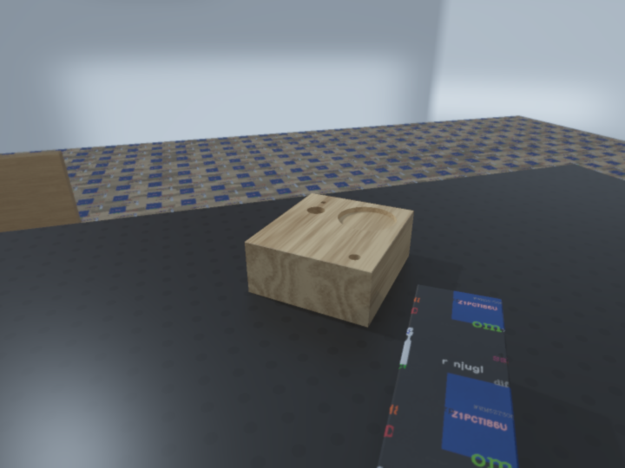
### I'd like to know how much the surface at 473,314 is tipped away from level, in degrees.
0 deg

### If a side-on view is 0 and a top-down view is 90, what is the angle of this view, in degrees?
26 deg

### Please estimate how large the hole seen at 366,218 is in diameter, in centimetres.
4.9 centimetres

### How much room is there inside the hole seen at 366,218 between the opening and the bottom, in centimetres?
0.5 centimetres

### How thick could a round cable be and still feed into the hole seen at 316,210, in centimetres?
1.6 centimetres

